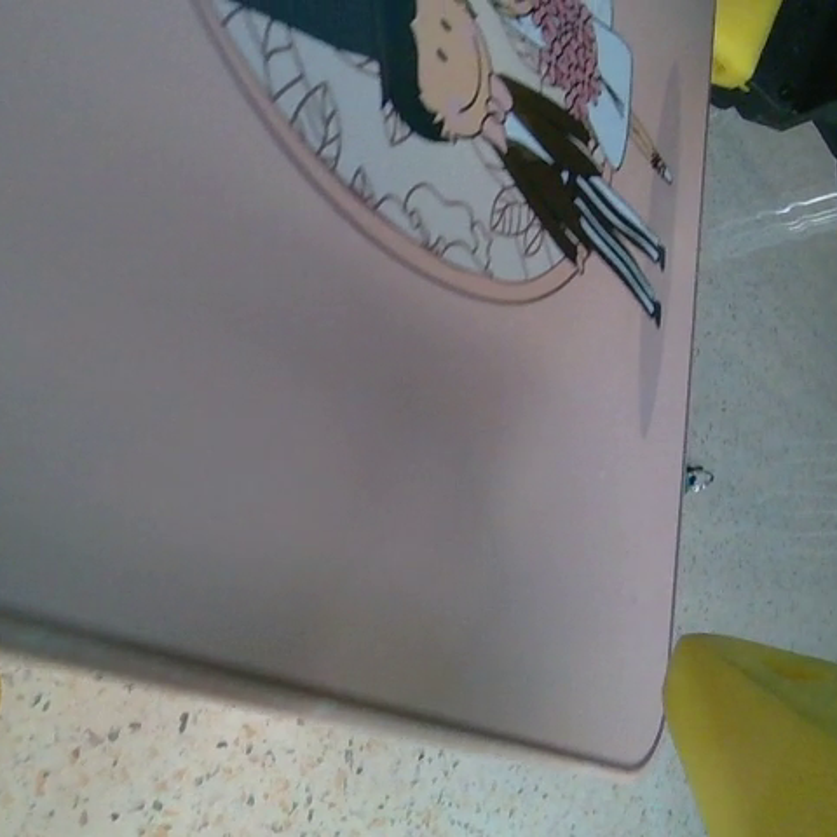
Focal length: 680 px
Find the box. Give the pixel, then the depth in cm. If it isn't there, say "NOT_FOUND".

<199, 436>, 7.4 centimeters

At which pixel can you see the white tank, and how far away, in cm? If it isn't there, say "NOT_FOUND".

NOT_FOUND

